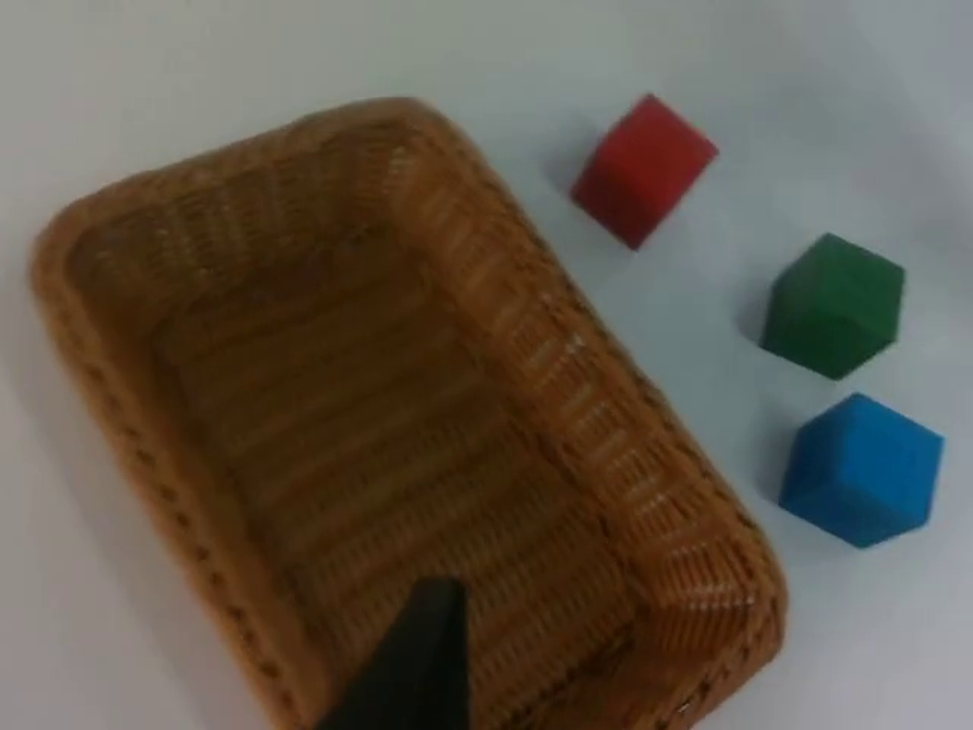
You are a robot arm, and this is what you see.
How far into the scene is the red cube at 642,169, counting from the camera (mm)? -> 480
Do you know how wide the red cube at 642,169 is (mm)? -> 68
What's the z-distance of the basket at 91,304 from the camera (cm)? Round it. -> 36
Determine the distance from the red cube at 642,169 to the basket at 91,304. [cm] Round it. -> 27
